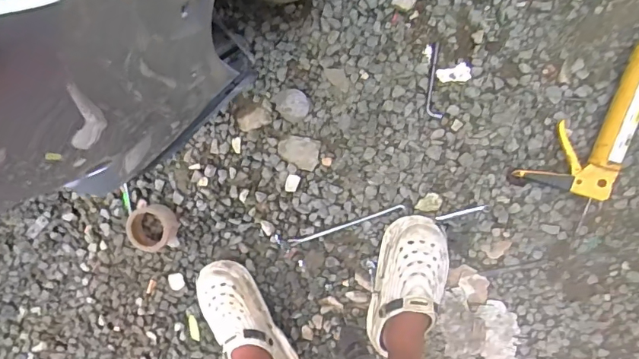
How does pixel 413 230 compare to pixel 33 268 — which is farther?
pixel 33 268

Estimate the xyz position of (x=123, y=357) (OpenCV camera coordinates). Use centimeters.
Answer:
(-45.1, 41.0, 110.3)

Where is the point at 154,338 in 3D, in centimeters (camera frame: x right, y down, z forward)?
(-37.1, 35.9, 107.9)

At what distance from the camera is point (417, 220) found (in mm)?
906

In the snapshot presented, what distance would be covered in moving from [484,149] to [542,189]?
13.1 cm

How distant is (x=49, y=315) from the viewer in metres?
1.110

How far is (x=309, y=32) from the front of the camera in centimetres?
94.2

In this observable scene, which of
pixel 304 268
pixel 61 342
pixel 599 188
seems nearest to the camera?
pixel 599 188

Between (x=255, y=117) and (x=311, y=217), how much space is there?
235mm

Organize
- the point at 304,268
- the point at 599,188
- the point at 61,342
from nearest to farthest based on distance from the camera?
1. the point at 599,188
2. the point at 304,268
3. the point at 61,342

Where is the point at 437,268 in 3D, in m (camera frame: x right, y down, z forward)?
(0.222, 0.167, 0.902)

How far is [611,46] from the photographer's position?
2.841 feet

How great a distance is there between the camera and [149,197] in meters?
1.035

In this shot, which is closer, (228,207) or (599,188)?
(599,188)

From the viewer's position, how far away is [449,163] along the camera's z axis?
3.073 ft

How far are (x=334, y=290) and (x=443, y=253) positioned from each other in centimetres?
24.5

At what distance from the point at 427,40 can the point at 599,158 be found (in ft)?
1.221

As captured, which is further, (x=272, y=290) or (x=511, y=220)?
(x=272, y=290)

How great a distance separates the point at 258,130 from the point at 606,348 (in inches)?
32.24

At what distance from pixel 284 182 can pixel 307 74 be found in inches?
8.78

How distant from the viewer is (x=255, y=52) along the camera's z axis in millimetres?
962

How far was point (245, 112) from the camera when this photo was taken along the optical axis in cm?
98.3

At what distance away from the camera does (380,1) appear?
910mm
